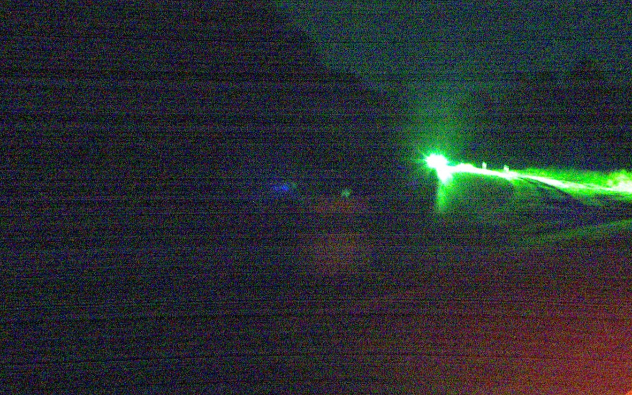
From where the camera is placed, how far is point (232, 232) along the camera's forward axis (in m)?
12.8

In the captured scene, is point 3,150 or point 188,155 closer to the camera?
point 3,150

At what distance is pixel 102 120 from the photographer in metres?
14.6

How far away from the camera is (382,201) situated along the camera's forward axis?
23599mm

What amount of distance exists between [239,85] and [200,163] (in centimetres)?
350

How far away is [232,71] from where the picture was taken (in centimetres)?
1776

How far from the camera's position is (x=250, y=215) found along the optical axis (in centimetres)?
1558

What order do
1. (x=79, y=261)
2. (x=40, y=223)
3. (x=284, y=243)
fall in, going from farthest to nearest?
(x=40, y=223)
(x=284, y=243)
(x=79, y=261)

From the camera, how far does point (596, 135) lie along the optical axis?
6311cm

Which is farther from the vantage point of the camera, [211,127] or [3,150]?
[211,127]

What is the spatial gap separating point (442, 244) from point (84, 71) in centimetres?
1158

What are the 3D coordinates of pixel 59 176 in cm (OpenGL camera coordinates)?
(-750, 61, -1449)

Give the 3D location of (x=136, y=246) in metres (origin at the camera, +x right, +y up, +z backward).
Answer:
(-3.83, -1.02, -10.56)

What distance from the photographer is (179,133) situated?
17234 millimetres

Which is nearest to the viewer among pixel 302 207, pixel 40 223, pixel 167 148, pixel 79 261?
pixel 79 261

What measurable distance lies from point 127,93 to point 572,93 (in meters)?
72.2

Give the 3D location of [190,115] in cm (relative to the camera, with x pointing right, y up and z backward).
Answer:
(-438, 280, -1680)

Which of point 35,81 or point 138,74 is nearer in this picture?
point 35,81

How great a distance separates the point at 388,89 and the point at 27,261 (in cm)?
3836

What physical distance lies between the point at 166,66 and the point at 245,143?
4597mm

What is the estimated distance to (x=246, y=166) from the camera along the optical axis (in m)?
19.5

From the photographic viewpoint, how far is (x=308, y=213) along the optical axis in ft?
59.2

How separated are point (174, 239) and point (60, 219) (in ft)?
8.44
